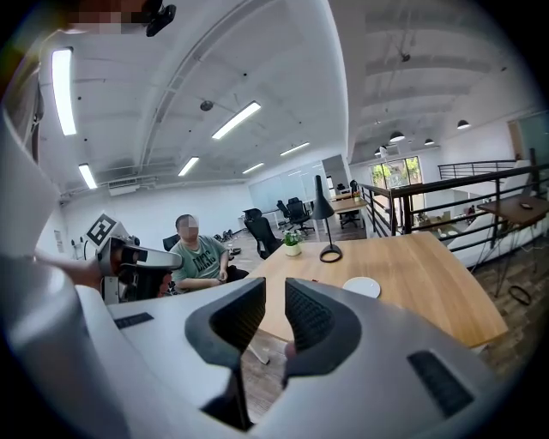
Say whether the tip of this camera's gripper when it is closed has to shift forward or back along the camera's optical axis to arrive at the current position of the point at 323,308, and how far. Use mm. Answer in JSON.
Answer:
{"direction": "back", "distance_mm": 41}

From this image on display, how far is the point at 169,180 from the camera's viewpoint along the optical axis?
391.6 cm

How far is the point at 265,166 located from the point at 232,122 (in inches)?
171.27

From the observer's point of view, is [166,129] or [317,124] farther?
[317,124]

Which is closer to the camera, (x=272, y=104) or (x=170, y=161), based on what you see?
(x=272, y=104)

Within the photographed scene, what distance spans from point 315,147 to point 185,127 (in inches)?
193.94

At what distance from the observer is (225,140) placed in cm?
393.0

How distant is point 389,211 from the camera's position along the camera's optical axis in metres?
1.140

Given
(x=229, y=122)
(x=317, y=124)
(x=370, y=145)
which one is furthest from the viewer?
(x=370, y=145)

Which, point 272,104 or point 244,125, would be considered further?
point 244,125

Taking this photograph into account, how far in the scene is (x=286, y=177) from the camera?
19.694ft

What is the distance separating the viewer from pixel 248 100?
241.9 centimetres

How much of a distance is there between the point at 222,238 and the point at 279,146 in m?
4.971

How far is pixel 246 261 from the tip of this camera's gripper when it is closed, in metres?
3.048

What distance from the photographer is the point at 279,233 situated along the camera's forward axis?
445.0 centimetres

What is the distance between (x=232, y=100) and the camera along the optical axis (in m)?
2.260

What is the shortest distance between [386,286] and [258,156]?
682.0cm

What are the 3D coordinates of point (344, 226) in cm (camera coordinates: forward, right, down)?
(324.7, 188.2, 29.7)

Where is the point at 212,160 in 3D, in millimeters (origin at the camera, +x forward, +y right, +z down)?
(5135, -2787, -2449)

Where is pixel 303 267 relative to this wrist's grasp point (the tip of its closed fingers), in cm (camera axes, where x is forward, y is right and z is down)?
(64.9, 18.1, 26.4)

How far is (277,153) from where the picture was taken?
5813 mm

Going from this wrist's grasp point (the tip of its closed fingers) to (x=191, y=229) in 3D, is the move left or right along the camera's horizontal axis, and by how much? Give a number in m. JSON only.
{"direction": "left", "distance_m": 0.764}

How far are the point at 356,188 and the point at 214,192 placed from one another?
18.997 feet

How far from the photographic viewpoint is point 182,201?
456.9 cm

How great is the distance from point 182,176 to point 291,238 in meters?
5.416

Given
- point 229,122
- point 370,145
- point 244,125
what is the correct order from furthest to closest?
point 370,145
point 244,125
point 229,122

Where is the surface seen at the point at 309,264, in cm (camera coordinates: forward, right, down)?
(76.6, 21.4, 30.6)
